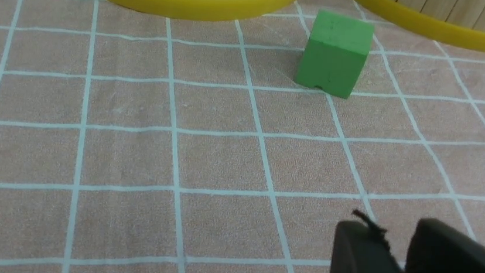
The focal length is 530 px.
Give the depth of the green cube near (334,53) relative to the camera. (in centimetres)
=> Roughly 29.9 centimetres.
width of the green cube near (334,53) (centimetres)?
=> That'd be about 3.4 centimetres.
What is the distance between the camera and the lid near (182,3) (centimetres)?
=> That's 33.7 centimetres.
